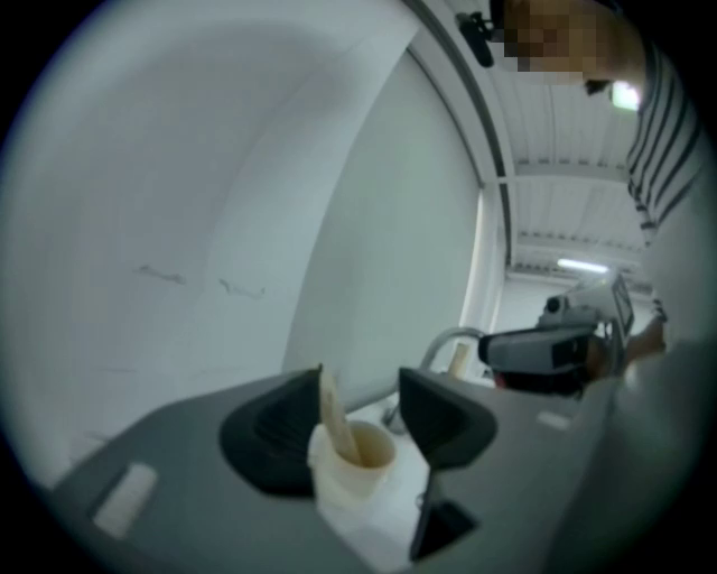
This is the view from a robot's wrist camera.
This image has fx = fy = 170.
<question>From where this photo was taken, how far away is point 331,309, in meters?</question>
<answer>Looks like 0.386 meters.</answer>
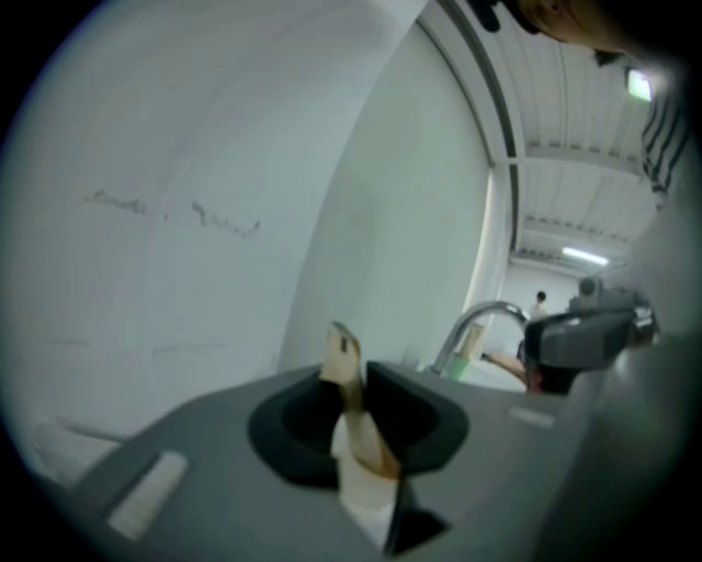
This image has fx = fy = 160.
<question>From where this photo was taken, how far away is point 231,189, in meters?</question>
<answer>Looks like 0.075 meters.</answer>
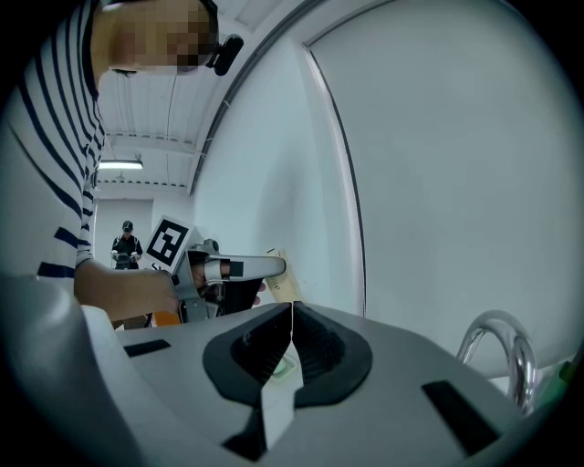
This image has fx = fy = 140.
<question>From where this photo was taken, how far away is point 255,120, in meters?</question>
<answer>Looks like 0.584 meters.</answer>
